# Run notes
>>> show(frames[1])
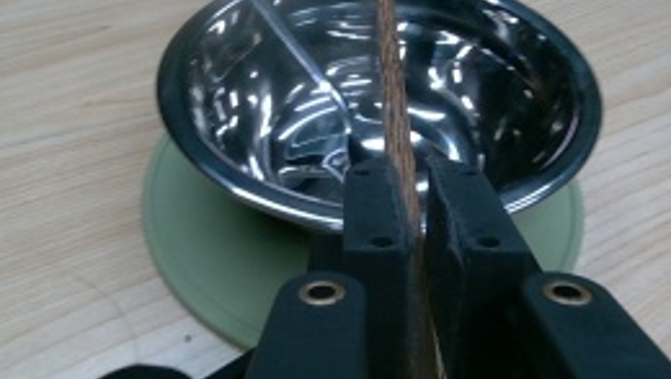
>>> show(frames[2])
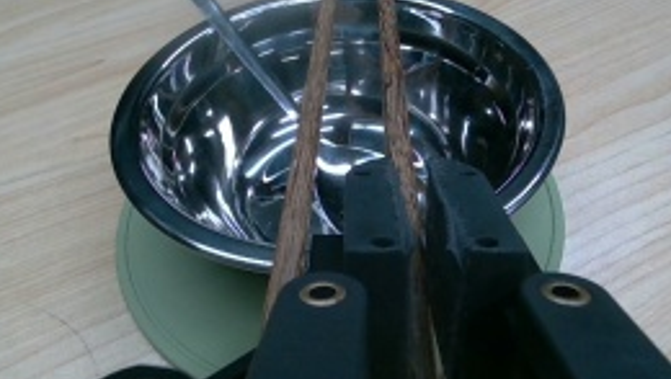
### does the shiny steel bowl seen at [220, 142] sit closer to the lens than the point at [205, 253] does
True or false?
False.

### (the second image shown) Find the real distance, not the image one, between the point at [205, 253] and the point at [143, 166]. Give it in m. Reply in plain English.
About 0.040 m, straight-line.

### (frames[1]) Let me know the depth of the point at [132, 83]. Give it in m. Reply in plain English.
0.248 m or so.

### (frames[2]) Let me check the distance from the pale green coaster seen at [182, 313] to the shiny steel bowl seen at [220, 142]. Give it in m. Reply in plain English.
My estimate is 0.059 m.

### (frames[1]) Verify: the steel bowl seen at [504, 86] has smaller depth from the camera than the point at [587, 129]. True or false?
False.

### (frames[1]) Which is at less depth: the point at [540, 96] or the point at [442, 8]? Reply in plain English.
Going with the point at [540, 96].

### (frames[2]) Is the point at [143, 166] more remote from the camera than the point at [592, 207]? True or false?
False.

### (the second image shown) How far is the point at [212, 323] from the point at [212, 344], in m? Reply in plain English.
Just about 0.007 m.

